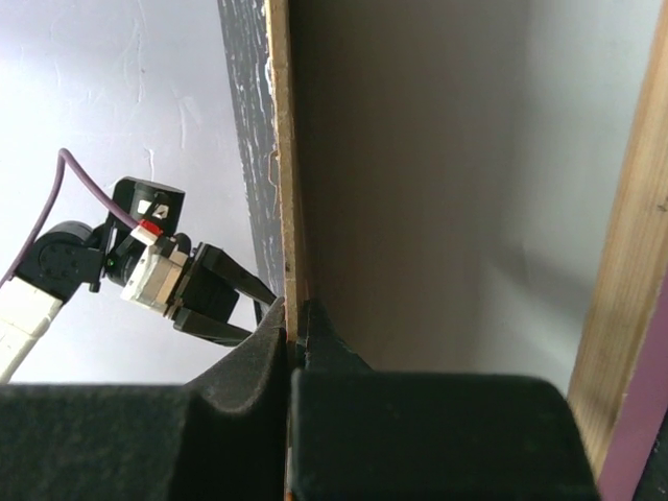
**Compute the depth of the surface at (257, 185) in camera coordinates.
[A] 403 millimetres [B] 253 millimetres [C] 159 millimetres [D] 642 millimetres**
D

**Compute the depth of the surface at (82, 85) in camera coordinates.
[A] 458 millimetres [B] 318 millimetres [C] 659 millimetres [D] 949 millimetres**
C

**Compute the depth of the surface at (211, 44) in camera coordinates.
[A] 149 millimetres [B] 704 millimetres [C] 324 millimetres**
B

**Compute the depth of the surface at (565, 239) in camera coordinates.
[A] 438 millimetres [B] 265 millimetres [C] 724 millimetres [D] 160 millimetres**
D

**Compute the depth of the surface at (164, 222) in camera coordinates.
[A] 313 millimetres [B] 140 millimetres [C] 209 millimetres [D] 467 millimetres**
D

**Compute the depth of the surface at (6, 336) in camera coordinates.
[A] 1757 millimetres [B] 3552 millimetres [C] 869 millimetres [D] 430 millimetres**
D

